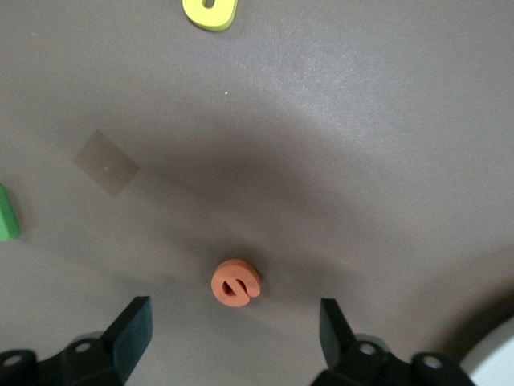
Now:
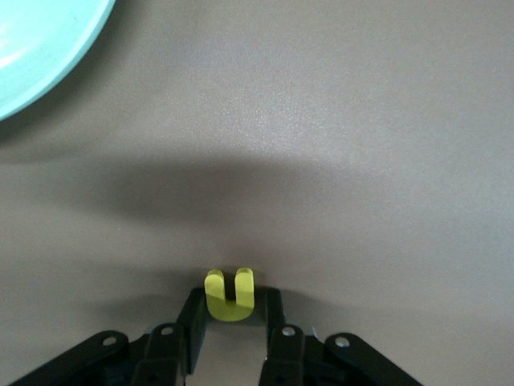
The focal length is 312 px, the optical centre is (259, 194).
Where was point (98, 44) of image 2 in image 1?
out of view
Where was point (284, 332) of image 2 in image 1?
on the gripper
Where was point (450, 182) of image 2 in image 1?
out of view
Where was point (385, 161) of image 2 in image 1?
out of view
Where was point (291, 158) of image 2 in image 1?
out of view
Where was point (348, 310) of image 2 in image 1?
[322, 69]
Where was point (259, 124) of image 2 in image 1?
out of view
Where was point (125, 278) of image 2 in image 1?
out of view
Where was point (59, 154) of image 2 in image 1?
out of view
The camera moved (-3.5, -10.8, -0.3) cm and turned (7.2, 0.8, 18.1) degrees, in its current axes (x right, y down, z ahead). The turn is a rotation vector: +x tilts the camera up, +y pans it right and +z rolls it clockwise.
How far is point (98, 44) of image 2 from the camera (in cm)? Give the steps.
Same point in image 1: out of view, so can't triangulate
Estimated depth: about 14.5 cm
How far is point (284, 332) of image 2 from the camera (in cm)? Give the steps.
Same point in image 1: it moves with the camera, so can't triangulate
Estimated depth: about 11.6 cm
